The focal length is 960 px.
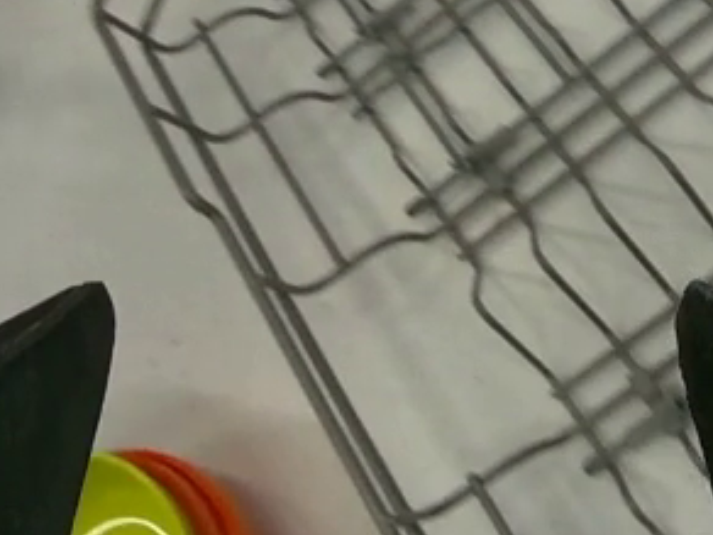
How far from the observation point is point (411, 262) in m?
0.424

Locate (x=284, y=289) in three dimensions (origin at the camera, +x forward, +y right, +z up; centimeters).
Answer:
(41.6, -3.0, -0.9)

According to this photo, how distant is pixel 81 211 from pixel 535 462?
27.3cm

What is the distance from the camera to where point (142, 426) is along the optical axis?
0.473 m

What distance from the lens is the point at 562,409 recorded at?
384 mm

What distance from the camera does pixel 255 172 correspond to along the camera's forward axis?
1.540 ft

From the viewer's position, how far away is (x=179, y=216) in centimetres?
48.5

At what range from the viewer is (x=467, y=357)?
40.6cm

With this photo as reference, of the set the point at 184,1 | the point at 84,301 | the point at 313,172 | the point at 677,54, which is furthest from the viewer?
the point at 184,1

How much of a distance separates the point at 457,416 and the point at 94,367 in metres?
0.277

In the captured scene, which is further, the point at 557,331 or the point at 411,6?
the point at 411,6

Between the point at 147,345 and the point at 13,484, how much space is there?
369 mm

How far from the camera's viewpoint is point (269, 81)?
475 mm

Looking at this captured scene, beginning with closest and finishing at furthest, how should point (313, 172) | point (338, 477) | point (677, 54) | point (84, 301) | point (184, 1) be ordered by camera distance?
point (84, 301), point (677, 54), point (338, 477), point (313, 172), point (184, 1)

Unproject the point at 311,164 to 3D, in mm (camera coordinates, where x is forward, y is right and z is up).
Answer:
(456, -21, 49)

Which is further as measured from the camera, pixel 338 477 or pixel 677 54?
pixel 338 477

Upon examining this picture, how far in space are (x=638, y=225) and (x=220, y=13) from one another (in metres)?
0.246

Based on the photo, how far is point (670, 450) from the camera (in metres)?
0.362

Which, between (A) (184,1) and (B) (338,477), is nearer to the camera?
(B) (338,477)

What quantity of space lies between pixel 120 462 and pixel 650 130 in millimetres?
248

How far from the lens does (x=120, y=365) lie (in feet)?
1.592

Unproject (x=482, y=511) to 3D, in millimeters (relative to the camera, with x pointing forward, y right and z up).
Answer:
(394, 50, -96)

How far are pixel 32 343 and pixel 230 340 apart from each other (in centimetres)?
34.0
